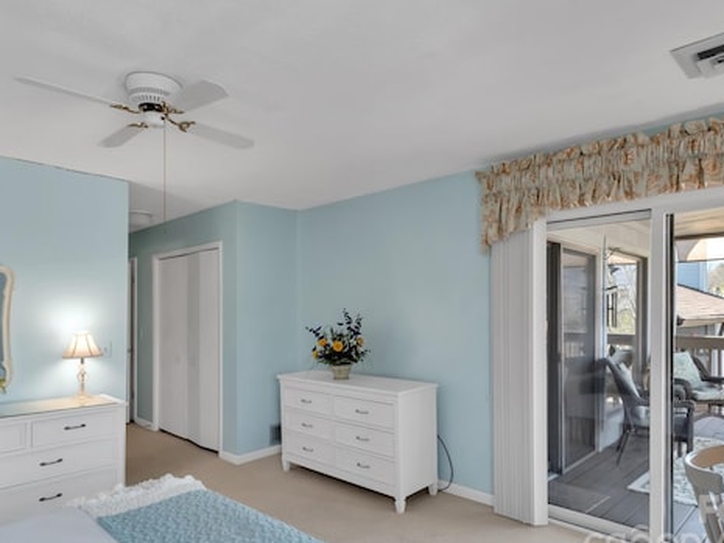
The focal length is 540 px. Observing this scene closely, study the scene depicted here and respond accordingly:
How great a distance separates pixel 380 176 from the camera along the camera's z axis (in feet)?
13.0

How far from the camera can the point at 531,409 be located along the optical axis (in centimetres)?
340

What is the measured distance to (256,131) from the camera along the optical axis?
9.58ft

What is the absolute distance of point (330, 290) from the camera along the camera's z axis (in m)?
4.93

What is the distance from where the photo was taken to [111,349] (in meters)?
3.93

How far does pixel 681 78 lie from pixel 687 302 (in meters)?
1.34

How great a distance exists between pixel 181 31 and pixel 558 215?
2466 millimetres

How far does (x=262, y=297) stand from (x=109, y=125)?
240 cm

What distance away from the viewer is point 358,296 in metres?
4.66

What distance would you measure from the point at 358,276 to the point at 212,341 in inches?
62.6

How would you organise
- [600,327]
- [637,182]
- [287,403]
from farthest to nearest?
[287,403]
[600,327]
[637,182]

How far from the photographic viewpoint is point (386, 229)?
442 centimetres

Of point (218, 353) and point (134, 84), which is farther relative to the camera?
point (218, 353)

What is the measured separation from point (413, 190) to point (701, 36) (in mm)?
2455

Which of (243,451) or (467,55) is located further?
(243,451)

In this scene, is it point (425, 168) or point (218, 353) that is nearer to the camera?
point (425, 168)

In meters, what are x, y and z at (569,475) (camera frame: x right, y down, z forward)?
(1.34, 1.32, 3.52)

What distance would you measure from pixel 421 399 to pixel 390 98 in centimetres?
219

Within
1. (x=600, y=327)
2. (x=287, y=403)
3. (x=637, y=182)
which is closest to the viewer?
(x=637, y=182)

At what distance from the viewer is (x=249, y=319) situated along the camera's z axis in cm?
484

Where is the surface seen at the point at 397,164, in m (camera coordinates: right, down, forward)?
(0.24, -0.73, 3.63)

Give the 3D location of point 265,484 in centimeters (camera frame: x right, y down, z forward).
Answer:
(-74, 164, 420)

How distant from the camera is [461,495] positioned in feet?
12.7
